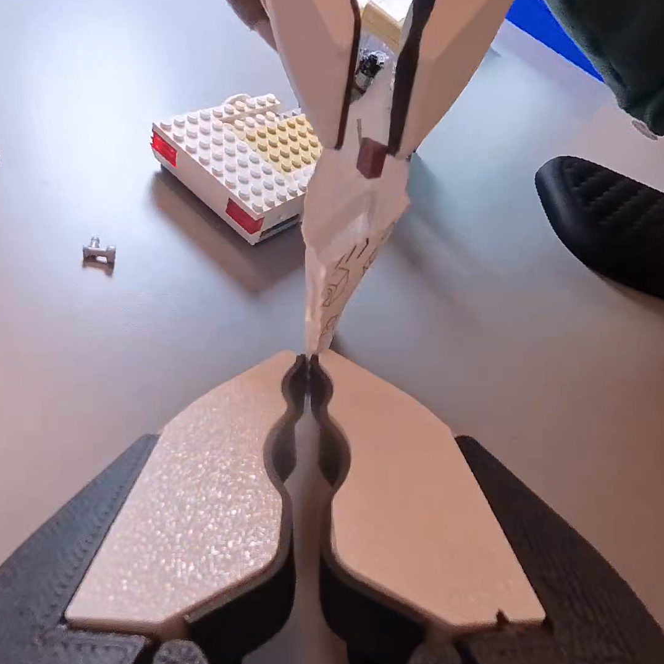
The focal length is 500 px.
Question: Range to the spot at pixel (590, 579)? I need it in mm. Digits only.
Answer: 68

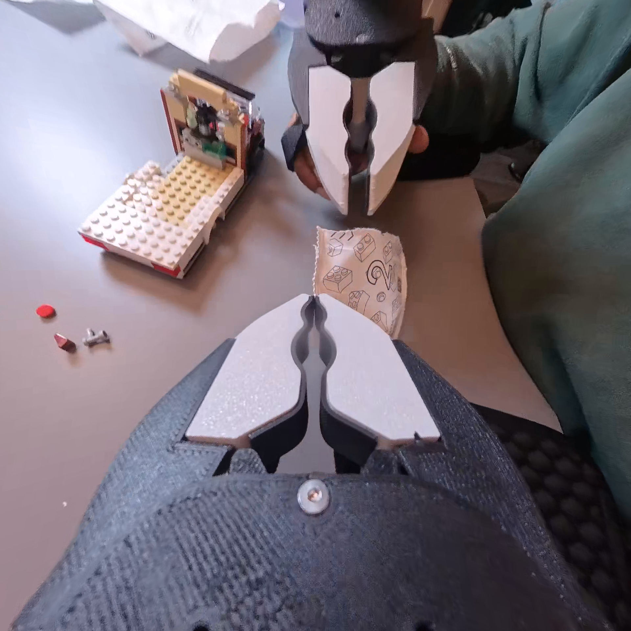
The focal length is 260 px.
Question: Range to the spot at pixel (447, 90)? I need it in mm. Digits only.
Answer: 289

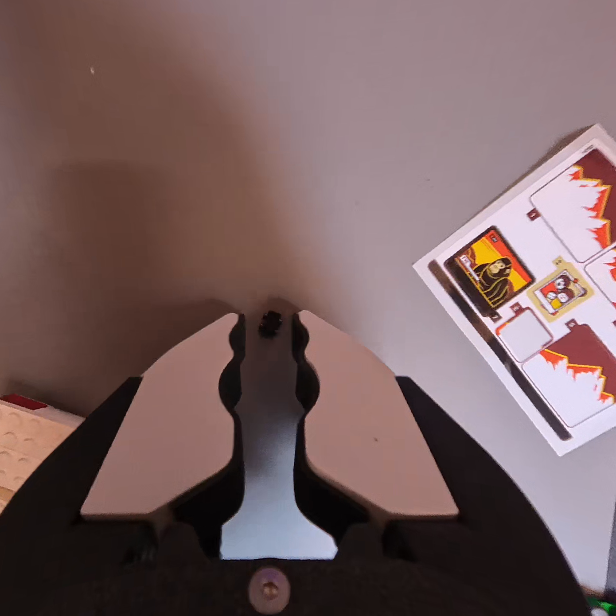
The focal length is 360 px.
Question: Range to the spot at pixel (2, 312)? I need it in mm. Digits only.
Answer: 143

